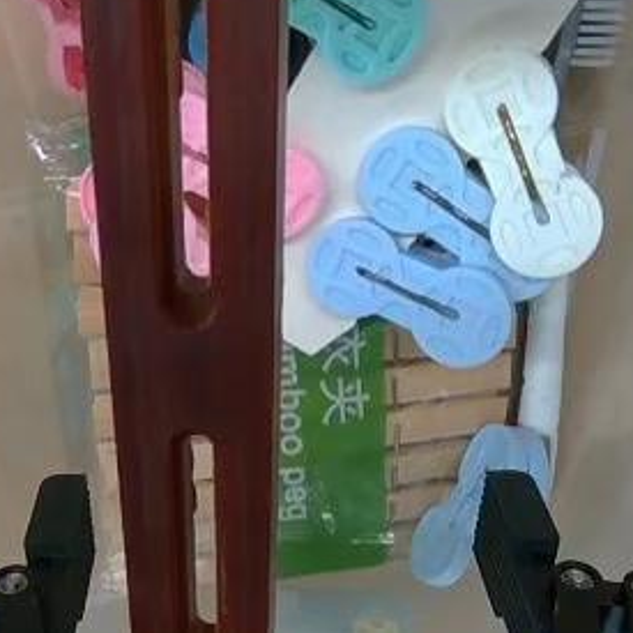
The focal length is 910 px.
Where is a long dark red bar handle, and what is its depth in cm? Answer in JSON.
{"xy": [194, 351], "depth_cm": 9.9}
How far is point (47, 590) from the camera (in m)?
0.155
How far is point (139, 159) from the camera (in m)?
0.089
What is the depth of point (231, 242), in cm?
9.2
